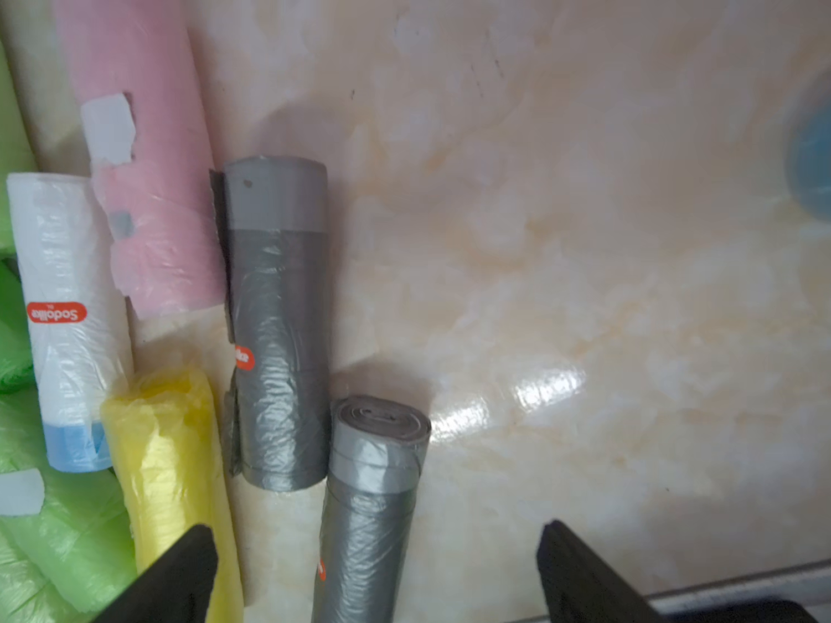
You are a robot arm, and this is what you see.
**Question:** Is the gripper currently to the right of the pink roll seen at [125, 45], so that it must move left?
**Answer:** Yes

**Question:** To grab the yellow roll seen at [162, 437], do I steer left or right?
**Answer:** left

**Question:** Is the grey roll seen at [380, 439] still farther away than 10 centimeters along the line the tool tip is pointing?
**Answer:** No

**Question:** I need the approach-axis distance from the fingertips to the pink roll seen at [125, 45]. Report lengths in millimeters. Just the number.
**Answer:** 112

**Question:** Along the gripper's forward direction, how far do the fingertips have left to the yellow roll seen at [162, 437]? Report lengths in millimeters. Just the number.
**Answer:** 81

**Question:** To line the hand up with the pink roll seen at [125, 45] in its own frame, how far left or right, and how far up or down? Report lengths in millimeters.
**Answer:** left by 96, up by 117

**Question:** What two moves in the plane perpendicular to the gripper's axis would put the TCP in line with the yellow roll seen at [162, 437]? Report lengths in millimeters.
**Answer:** left by 105, down by 38

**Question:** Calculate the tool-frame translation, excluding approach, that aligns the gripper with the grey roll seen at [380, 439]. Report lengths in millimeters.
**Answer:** right by 4, down by 29

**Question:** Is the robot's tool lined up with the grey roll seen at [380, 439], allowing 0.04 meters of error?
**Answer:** Yes

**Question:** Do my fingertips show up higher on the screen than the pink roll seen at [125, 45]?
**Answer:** No

